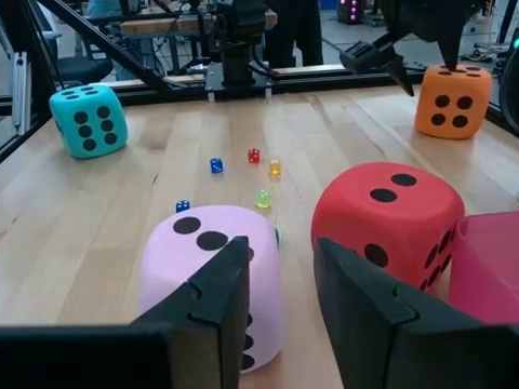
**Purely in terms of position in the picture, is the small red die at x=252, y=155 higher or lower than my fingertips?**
higher

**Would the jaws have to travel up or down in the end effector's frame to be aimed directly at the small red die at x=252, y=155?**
down

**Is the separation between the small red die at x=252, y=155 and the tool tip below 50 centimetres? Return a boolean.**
true

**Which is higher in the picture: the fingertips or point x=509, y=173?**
point x=509, y=173

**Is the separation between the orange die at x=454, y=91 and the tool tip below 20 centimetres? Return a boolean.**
false

